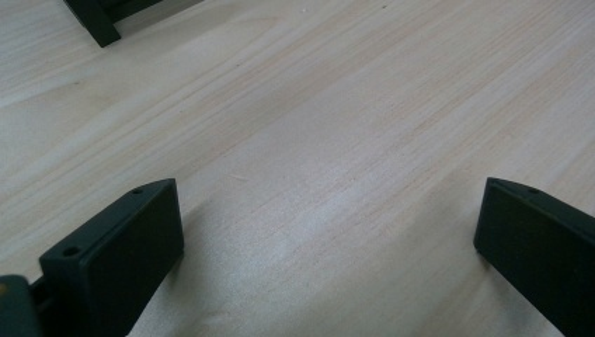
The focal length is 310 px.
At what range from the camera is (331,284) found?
10.5 centimetres

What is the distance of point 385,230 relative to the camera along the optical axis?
0.114m

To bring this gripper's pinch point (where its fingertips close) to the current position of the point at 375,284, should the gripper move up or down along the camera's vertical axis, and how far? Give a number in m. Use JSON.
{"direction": "down", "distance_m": 0.033}

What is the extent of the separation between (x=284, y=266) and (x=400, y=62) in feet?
0.373

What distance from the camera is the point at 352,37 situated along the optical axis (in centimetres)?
16.3

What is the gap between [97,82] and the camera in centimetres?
15.3

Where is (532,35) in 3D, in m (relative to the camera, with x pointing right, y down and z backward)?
(0.126, -0.071, -0.162)

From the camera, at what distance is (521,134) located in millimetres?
133

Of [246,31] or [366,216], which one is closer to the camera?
[366,216]

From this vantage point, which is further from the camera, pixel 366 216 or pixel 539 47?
pixel 539 47

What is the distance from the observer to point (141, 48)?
0.164m

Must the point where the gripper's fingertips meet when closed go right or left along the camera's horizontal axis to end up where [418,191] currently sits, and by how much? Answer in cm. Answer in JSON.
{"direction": "right", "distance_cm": 3.8}

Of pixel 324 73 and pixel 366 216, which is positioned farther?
pixel 324 73

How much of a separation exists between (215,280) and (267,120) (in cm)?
7.1

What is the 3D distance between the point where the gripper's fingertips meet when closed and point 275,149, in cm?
3.0

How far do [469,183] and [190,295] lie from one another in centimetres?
11.2

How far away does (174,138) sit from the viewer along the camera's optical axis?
13.7 cm

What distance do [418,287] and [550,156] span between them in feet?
0.272

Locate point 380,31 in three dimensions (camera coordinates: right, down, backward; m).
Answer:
(0.045, -0.074, -0.164)

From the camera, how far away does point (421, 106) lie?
0.140 meters

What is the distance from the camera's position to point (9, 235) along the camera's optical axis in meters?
0.116

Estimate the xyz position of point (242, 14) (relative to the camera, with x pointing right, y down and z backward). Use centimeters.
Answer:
(-3.2, -8.8, -17.4)

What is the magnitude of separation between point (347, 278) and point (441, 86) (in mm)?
101

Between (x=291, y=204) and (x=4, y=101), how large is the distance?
0.149 metres

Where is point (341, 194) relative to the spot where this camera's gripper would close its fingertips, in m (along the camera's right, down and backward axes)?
(0.008, 0.003, -0.006)
